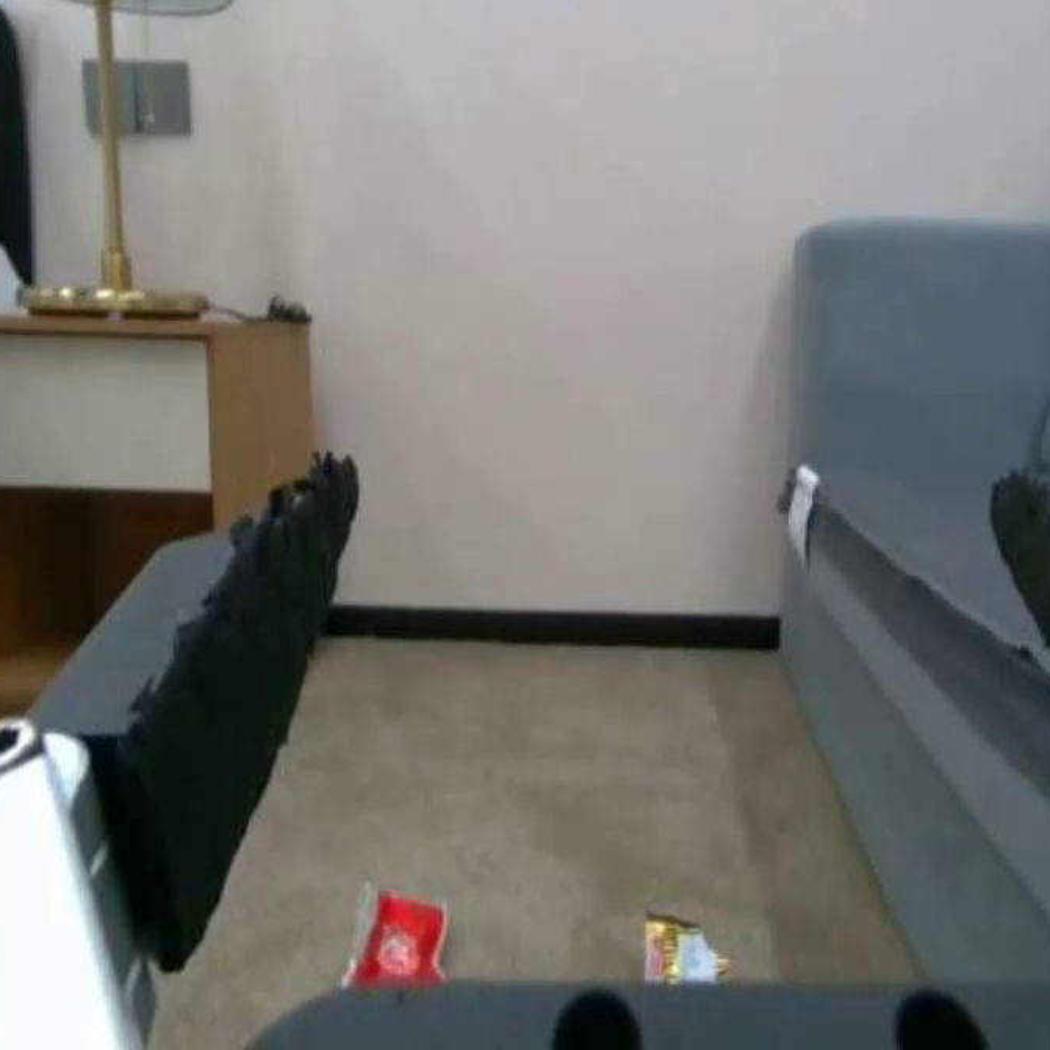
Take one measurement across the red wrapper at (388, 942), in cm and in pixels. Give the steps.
Real size: about 7.9 cm
Opposite edges: (356, 935), (440, 954)
Size in pixels = sqrt((440 - 356)^2 + (954 - 935)^2) = 86 px
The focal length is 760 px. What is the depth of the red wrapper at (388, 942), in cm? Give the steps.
Distance = focal length * real size / size in pixels = 760 * 7.9 / 86 = 69.8 cm
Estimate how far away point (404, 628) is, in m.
1.408
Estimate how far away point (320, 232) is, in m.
1.343
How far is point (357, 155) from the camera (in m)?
1.332
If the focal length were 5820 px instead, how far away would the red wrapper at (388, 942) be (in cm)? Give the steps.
Distance = focal length * real size / size in pixels = 5820 * 7.9 / 86 = 534.6 cm
